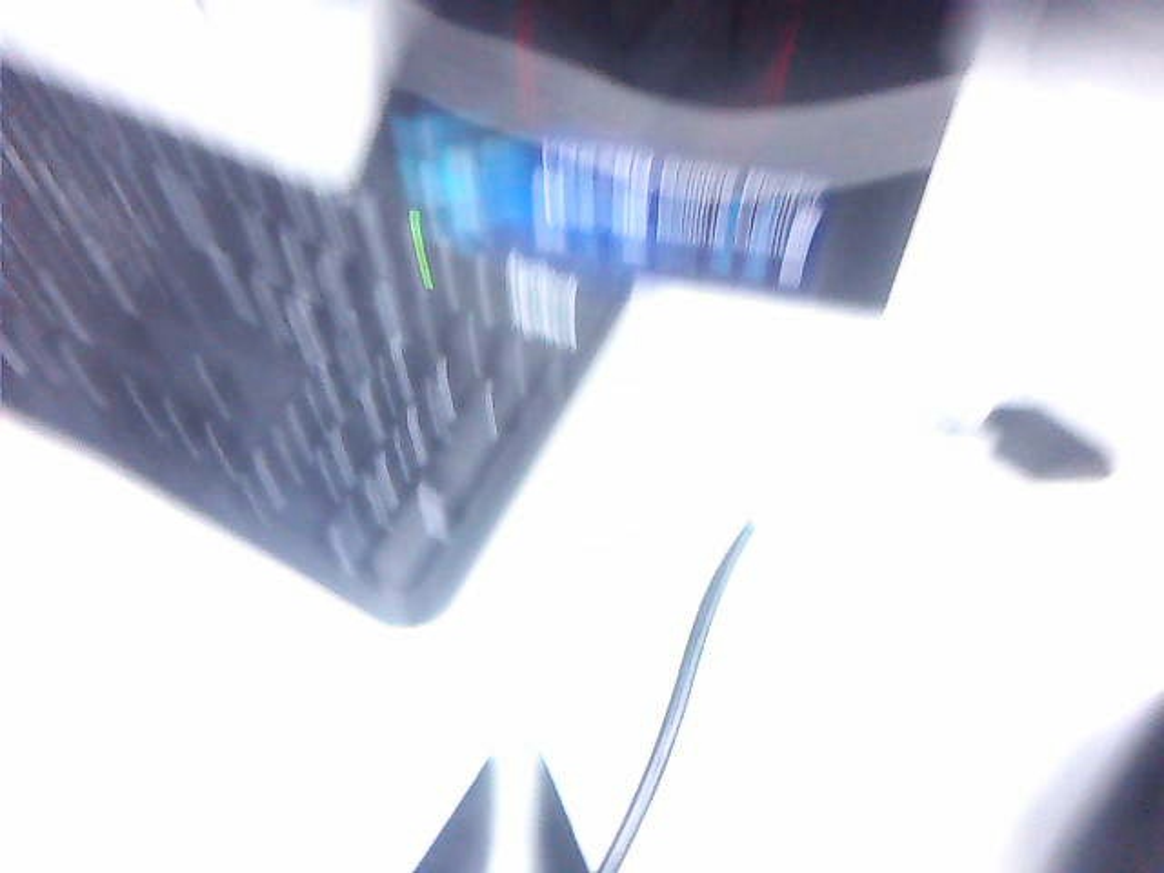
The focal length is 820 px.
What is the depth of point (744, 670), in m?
0.258
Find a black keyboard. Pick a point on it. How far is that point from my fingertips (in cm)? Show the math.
Where the fingertips would meet: at (515, 755), depth ≈ 9.6 cm
Black keyboard: at (228, 326), depth ≈ 29.9 cm
Ahead = object depth − fingertip depth = 29.9 − 9.6 = 20.3 cm
Right of the fingertips ≈ -12.2 cm
Down from the fingertips ≈ -7.6 cm
Total distance = √(ahead² + right² + down²) = √(20.3² + (-12.2)² + (-7.6)²) = 24.9 cm
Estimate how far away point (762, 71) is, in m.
0.331
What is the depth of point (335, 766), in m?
0.259
